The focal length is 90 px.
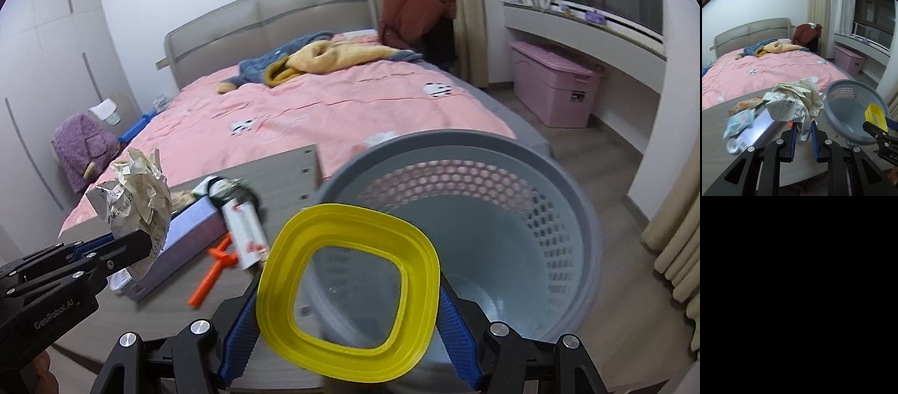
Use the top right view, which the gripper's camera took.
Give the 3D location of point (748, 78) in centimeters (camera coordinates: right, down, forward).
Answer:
(-33.0, -12.5, 51.9)

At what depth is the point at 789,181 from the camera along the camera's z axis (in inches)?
5.10

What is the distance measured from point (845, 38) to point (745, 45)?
2221 mm

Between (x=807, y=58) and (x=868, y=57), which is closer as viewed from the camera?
(x=807, y=58)

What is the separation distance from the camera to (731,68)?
28.17 inches

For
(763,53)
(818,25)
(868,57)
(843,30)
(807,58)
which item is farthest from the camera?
(843,30)

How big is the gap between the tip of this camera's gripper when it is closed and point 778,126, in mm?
118

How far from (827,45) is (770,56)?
163.0 centimetres

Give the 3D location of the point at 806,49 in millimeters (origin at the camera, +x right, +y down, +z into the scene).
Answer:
(83, -684, 1162)

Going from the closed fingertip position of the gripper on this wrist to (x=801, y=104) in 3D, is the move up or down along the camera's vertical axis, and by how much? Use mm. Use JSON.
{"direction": "up", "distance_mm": 34}

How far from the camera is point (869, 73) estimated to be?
5.333 feet

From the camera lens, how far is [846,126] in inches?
18.14

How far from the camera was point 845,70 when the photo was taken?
174.5 cm

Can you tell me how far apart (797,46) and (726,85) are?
3.053ft

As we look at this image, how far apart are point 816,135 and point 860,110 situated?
399 millimetres

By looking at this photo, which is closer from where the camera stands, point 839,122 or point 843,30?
point 839,122

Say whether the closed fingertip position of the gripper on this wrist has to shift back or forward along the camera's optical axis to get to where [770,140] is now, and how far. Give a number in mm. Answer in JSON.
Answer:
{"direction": "forward", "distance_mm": 67}

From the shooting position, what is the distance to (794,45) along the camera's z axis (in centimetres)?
105.5

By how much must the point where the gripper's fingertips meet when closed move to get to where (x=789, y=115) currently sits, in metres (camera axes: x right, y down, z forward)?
(-0.016, -0.022, -0.025)

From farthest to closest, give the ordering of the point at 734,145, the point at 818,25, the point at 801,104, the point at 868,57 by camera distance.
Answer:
1. the point at 868,57
2. the point at 818,25
3. the point at 734,145
4. the point at 801,104

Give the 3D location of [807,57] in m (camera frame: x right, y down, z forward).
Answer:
(0.070, -0.401, 0.848)

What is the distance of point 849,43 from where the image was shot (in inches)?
58.67

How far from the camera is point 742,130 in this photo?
0.20 m

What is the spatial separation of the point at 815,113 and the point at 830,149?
0.06m

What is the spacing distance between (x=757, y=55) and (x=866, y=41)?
2.12 meters

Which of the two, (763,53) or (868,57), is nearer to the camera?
(763,53)

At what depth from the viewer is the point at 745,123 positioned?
179 millimetres
